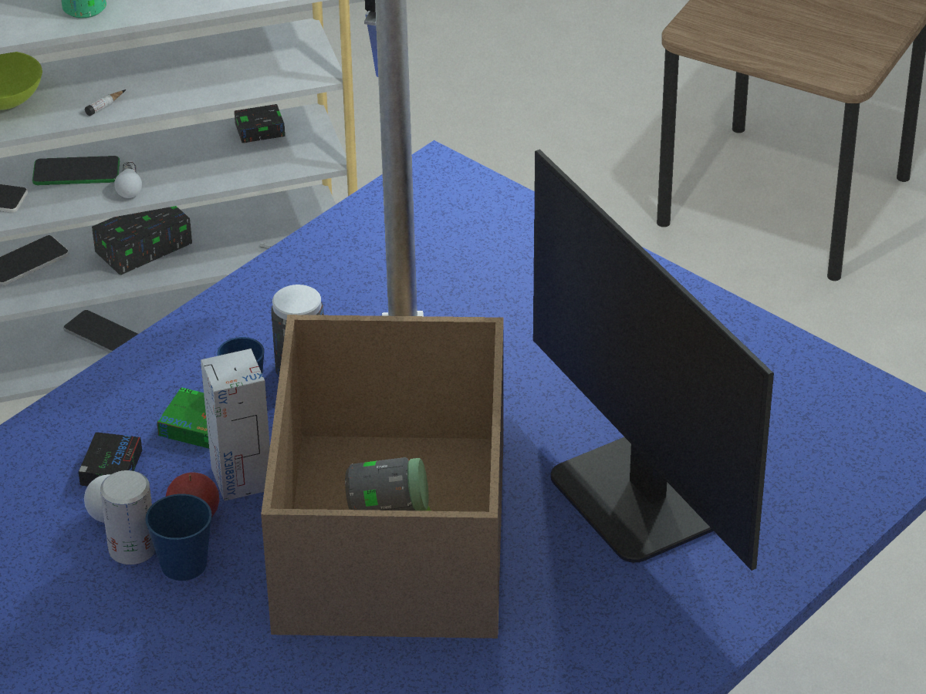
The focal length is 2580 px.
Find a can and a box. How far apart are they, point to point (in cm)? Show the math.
Can: at (127, 517), depth ≈ 345.3 cm
Box: at (236, 422), depth ≈ 352.8 cm
Gap across the image ≈ 18.6 cm
Depth gap = 352.8 - 345.3 = 7.5 cm
Distance = √(gap across the image² + depth gap²) = √(18.6² + 7.5²) = 20.1 cm
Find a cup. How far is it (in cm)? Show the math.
Pixel: (180, 534)
Opposite edges: (171, 495), (198, 575)
Size in the image = √((198 - 171)² + (575 - 495)²) = 84 px
Real size ≈ 11.4 cm
Distance = focal length · real size / size in the image = 2580 · 11.4 / 84 = 350.1 cm
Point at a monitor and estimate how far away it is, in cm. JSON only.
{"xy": [647, 385], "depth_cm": 344.9}
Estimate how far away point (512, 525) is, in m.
3.57
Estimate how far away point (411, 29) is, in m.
5.92
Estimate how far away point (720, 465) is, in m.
3.34
